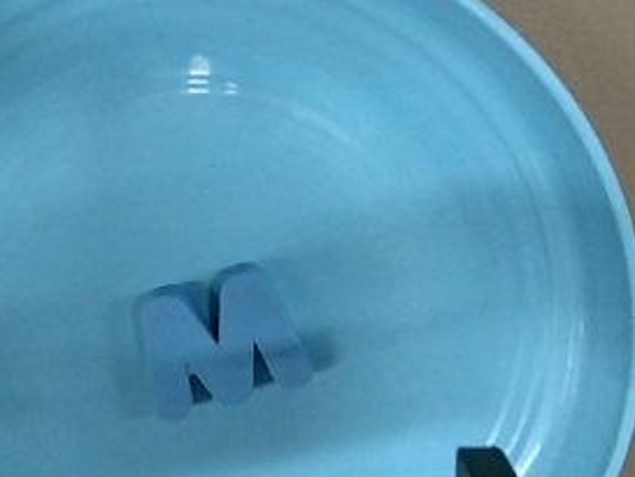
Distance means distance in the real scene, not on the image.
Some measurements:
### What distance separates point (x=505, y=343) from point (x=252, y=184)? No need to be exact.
Around 71 mm.

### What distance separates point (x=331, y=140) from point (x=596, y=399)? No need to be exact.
Around 83 mm.

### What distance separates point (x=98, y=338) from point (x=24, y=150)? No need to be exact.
Around 49 mm.

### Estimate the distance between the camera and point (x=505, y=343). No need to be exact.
Roughly 220 mm.

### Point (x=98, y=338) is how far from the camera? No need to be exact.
Around 217 mm.

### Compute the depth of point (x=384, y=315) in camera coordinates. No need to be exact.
I'd say 219 mm.

